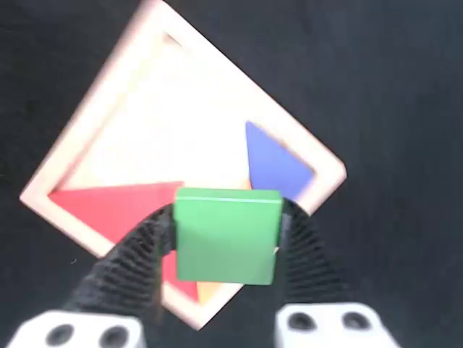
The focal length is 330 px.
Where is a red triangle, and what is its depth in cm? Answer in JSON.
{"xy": [111, 209], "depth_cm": 17.3}
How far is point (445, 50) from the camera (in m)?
0.17
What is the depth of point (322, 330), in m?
0.07
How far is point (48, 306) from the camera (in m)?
0.19
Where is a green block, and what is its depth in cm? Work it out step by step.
Location: (227, 228)
Edges: (226, 281), (228, 189)
Size in pixels = √((228 - 226)² + (281 - 189)²) = 92 px
Actual size ≈ 3.7 cm
Depth = focal length · actual size / size in pixels = 330 · 3.7 / 92 = 13.3 cm
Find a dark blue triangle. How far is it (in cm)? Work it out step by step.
Location: (275, 170)
Edges: (251, 185), (282, 146)
Size in pixels = √((282 - 251)² + (185 - 146)²) = 50 px
Actual size ≈ 2.7 cm
Depth = focal length · actual size / size in pixels = 330 · 2.7 / 50 = 17.8 cm
